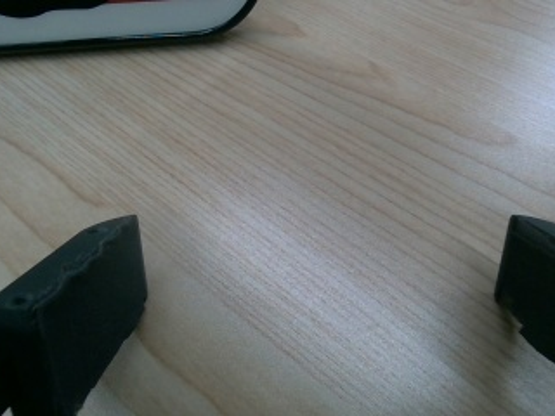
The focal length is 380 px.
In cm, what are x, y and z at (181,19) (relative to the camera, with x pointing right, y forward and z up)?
(-3.3, 13.2, 6.5)

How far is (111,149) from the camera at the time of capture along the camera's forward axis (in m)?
0.118

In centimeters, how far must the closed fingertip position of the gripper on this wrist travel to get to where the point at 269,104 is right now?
4.5

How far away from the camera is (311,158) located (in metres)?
0.115

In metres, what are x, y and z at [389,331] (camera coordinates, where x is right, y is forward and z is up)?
(0.027, 0.091, -0.030)

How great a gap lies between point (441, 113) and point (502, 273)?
0.198 feet

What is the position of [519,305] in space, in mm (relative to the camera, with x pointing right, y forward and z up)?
(51, 77, -21)

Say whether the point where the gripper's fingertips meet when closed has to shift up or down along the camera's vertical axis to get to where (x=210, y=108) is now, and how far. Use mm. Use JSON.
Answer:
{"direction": "up", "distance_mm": 39}

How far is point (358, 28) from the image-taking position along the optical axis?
141 mm

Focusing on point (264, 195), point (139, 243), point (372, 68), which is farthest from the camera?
point (372, 68)

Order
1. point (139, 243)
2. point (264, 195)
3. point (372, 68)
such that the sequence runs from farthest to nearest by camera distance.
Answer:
point (372, 68) > point (264, 195) > point (139, 243)

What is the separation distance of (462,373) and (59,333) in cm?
8.4

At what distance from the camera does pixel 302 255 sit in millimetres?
101

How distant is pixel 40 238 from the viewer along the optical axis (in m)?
0.105

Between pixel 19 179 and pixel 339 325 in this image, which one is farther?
pixel 19 179

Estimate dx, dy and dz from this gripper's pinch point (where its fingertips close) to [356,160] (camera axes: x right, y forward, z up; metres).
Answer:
(0.012, 0.002, 0.021)

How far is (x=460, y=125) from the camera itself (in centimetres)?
11.9

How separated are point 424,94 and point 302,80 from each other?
4.1 centimetres

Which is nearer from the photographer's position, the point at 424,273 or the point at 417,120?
the point at 424,273

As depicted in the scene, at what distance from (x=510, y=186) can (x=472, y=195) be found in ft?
0.041

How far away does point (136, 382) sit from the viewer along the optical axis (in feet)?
0.288

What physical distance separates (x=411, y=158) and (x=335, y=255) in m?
0.040

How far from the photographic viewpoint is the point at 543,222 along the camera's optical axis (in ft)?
0.242

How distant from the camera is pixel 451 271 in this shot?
98 millimetres

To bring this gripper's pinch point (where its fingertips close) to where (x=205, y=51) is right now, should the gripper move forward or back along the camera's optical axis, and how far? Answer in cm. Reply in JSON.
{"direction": "forward", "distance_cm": 2.5}

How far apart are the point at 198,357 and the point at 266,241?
33mm

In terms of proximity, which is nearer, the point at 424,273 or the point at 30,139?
the point at 424,273
